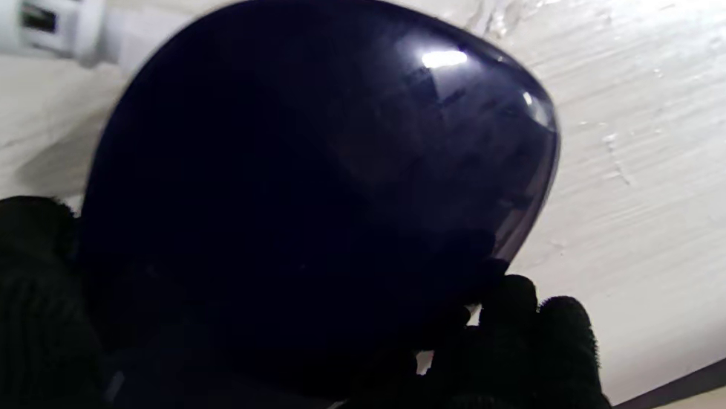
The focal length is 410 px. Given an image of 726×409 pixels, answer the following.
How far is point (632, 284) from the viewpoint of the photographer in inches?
9.19

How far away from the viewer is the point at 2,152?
0.090 m

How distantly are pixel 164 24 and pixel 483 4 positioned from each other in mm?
77

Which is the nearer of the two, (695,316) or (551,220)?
(551,220)

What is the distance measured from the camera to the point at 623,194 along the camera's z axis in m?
0.176

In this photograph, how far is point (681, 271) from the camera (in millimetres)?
244

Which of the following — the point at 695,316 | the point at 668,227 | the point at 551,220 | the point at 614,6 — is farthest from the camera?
the point at 695,316

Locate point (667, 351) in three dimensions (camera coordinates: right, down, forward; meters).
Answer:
(0.250, 0.121, 0.336)

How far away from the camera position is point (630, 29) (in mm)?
126

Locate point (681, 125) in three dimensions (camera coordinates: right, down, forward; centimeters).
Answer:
(12.4, -3.1, 16.1)

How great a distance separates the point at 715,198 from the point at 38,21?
0.272m

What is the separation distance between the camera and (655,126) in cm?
15.6

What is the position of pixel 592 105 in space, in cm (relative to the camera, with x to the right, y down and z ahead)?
(7.7, -3.3, 13.9)

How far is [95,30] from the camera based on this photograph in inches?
3.23

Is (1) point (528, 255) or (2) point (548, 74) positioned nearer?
(2) point (548, 74)

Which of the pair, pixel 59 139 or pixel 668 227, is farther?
pixel 668 227

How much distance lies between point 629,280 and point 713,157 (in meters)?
0.080

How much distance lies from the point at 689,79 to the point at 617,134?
0.029 meters

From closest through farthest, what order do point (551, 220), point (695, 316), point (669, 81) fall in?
1. point (669, 81)
2. point (551, 220)
3. point (695, 316)

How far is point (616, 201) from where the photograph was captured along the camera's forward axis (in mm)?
178

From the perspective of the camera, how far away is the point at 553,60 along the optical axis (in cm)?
12.3

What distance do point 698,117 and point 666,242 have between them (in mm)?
81

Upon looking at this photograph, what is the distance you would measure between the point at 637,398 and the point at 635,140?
36.1 centimetres
